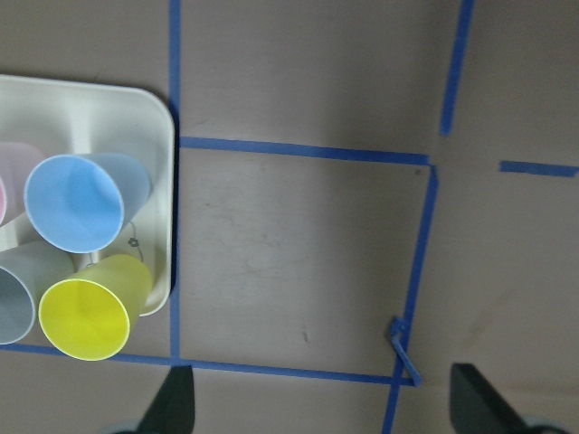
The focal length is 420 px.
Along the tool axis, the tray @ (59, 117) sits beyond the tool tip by 234 mm.
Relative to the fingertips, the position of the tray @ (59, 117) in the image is higher.
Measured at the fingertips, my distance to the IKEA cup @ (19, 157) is 324 mm.
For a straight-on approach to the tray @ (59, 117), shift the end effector 224 mm to the left and 126 mm up.
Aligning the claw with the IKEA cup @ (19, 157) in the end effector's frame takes 240 mm to the left and 88 mm up.
